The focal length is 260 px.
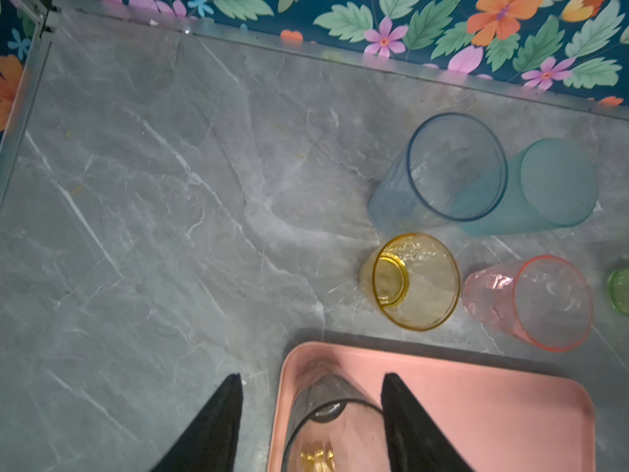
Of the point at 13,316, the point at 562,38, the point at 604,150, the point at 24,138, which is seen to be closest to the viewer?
the point at 13,316

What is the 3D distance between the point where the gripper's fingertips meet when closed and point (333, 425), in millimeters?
253

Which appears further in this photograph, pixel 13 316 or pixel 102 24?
pixel 102 24

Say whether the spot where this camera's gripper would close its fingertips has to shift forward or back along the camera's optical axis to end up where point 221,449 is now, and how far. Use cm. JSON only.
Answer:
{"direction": "back", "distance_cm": 2.1}

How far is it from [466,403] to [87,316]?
0.449m

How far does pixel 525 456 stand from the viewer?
31.1 cm

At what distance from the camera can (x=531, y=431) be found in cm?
31.6

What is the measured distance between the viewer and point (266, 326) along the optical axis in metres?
0.311

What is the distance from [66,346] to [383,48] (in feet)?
1.748

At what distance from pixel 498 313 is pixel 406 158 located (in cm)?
18.4

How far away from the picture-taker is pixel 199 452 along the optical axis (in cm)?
6.2

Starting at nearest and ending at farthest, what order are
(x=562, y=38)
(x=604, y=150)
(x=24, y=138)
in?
(x=24, y=138)
(x=562, y=38)
(x=604, y=150)

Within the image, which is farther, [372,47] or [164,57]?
[372,47]

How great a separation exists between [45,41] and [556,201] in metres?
0.607

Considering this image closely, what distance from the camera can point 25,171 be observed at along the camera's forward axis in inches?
12.32

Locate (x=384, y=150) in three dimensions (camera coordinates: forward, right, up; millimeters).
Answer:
(357, 94, 108)

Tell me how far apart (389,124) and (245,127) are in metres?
0.193

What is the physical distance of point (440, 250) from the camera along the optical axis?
25.0 cm

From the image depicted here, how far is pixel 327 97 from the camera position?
361mm

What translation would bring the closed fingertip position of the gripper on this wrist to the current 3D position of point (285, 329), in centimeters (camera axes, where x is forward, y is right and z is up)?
(21.9, -3.3, -5.1)

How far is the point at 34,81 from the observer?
333mm

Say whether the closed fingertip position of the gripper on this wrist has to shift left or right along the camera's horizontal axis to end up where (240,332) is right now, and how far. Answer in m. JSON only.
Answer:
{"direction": "left", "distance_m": 0.086}

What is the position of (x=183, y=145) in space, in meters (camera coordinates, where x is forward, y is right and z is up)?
(0.334, -0.165, 0.106)

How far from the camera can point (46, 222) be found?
1.006 feet

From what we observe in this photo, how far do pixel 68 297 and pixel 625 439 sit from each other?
688mm

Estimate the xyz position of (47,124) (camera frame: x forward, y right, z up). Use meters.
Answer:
(0.323, -0.325, 0.128)

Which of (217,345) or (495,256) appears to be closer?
(217,345)
